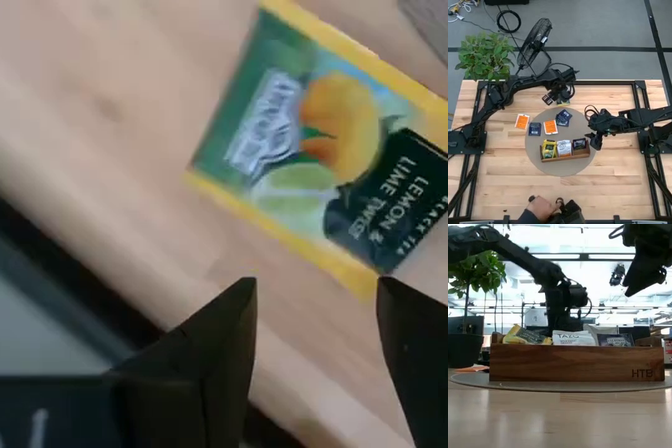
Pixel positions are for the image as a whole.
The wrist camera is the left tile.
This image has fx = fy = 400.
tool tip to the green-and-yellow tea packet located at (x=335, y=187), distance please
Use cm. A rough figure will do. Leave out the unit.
4

